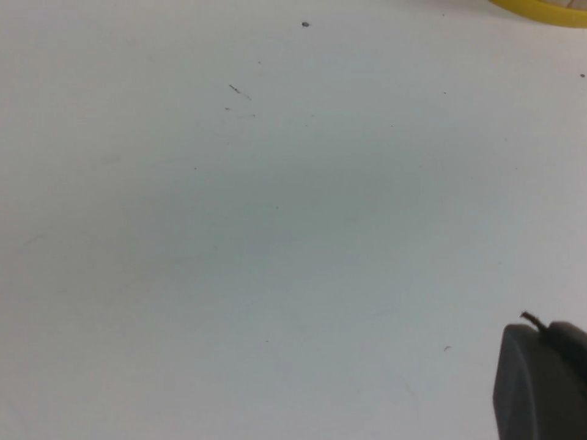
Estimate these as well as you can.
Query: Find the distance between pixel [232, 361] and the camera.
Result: The depth is 10.1 inches.
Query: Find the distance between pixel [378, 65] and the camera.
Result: The depth is 12.6 inches.
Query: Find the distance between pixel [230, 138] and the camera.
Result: The depth is 11.6 inches.
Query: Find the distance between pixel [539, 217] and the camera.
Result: The depth is 11.7 inches.
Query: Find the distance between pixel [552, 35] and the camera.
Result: The depth is 13.4 inches.
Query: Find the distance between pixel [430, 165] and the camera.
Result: The depth is 11.9 inches.
